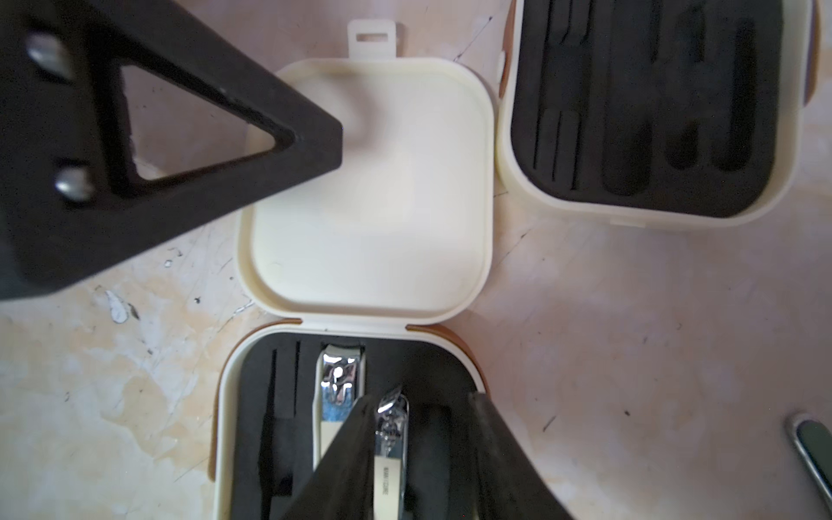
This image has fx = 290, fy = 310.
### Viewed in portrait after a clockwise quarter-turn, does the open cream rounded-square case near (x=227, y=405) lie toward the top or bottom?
Top

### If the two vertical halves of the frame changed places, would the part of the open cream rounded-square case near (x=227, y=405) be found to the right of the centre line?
Yes

